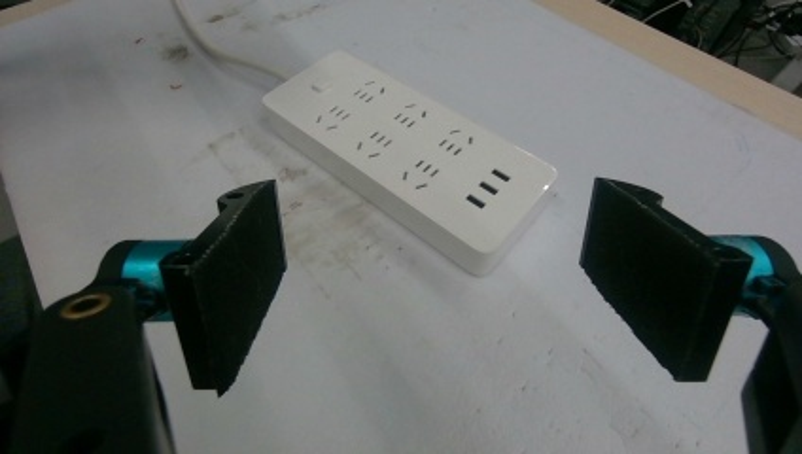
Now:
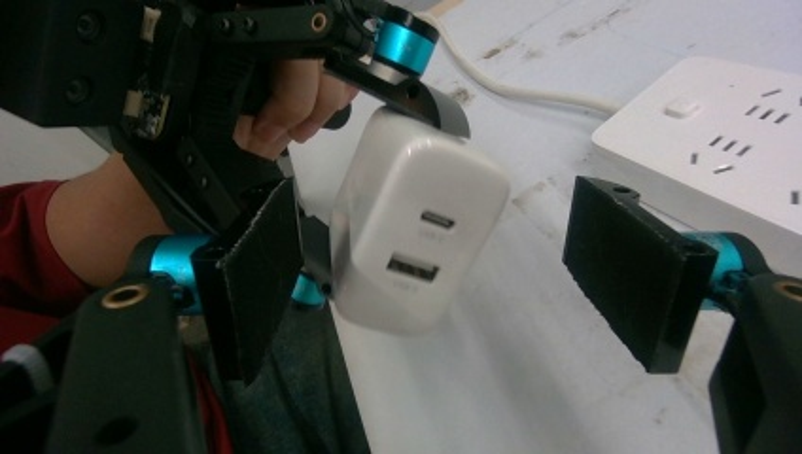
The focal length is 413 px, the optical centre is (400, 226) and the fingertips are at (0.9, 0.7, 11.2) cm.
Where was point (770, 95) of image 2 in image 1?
[369, 84]
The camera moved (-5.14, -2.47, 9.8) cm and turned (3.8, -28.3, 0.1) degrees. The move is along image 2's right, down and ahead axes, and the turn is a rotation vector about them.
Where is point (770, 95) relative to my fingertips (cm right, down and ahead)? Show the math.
Same point in image 1: (369, 84)
Lens distortion: small
With the camera's turn undone = (369, 84) rotated by (-3.8, 28.3, -0.1) degrees = (582, 103)
Disparity in x = 582 - 770 = -188 px
Pixels from centre = 582 - 400 = 182 px
Depth = (focal length × move right - pixels from centre × move ahead) / disparity = (413 × (-5.14) - 182 × 9.8) / (-188) = (-2122.82 - 1783.6) / (-188) = -3906.42 / (-188) = 20.8 cm
Right of the camera ≈ 18.9 cm
Down from the camera ≈ -6.6 cm
From the fingertips = (right, down, depth) - fingertips = (18.9, -6.6, 20.8) - (0.9, 0.7, 11.2) = (18.0, -7.3, 9.6) cm
Is that point where the fingertips would close? no
